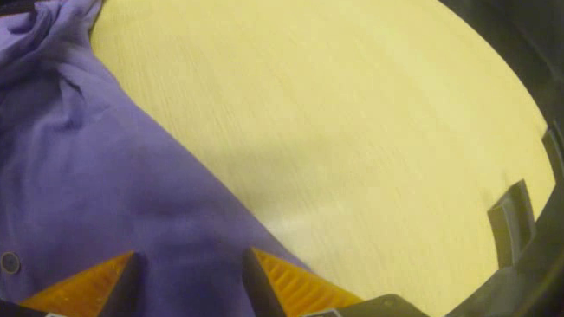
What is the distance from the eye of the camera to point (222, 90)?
0.212 meters

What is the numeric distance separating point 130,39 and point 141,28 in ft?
0.078

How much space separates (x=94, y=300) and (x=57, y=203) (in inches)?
4.45

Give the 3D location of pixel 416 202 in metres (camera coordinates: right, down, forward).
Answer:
(0.103, 0.038, 0.189)

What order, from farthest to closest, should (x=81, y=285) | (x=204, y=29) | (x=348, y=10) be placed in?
(x=348, y=10)
(x=204, y=29)
(x=81, y=285)

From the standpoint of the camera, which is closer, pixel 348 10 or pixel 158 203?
pixel 158 203

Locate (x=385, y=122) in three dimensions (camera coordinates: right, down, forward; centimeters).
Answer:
(8.6, -3.0, 21.6)

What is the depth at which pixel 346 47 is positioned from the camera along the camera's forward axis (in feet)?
0.826

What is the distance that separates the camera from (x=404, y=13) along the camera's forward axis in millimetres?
302

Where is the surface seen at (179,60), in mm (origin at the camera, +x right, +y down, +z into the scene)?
(-88, -101, 223)

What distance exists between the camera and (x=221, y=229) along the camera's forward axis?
0.156 metres

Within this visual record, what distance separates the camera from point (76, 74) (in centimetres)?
17.6

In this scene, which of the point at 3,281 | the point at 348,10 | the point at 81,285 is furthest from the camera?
the point at 348,10

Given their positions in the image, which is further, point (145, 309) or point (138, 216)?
point (138, 216)

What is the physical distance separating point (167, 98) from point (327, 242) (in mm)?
172

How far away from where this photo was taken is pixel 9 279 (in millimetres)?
111

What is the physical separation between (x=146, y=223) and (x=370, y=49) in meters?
0.263

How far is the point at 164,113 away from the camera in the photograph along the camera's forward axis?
0.197 meters

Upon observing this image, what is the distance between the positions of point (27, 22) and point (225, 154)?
31.6 centimetres

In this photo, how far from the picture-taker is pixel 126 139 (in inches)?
6.62

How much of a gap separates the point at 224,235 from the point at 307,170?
7.3cm

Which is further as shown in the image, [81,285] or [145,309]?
[145,309]

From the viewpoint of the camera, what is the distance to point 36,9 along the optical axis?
187 millimetres
